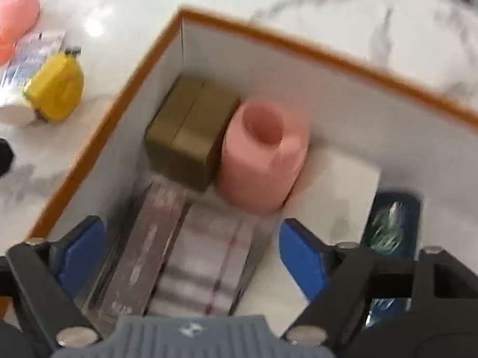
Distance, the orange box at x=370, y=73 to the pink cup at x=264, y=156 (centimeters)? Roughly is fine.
~8 centimeters

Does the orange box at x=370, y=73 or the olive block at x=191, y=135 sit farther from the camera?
the olive block

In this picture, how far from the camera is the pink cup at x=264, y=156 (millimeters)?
~230 millimeters

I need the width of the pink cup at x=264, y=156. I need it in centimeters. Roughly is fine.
~5 centimeters

